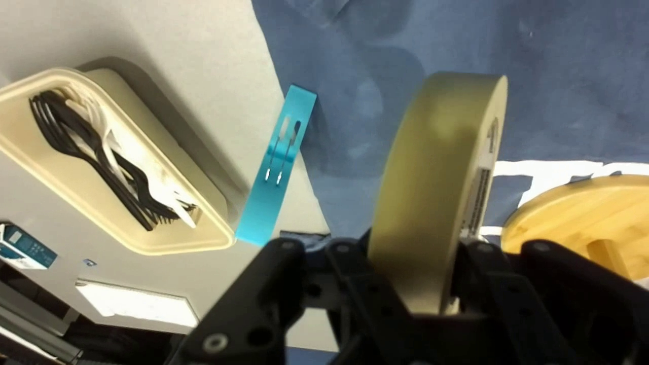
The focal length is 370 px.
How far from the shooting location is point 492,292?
0.098m

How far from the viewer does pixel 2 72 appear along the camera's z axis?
12.97 inches

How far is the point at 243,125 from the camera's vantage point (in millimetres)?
332

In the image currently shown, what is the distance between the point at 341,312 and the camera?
0.346 ft

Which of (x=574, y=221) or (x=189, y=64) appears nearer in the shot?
(x=189, y=64)

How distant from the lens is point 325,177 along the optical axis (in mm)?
358

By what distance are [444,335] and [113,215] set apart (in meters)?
0.419

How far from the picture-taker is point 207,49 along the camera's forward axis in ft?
0.924

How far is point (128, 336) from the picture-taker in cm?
199.9

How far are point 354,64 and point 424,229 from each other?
180 mm

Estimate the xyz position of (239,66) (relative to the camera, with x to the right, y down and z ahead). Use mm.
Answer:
(-67, -91, 288)

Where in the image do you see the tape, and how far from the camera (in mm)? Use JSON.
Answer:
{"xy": [437, 168], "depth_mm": 117}

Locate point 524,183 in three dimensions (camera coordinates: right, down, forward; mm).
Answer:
(170, 0, 321)

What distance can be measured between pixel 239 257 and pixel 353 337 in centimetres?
44.4

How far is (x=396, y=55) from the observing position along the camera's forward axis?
10.11 inches

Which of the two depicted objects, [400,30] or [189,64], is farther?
[189,64]

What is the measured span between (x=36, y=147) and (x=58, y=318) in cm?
84.6

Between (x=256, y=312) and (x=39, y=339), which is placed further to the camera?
(x=39, y=339)
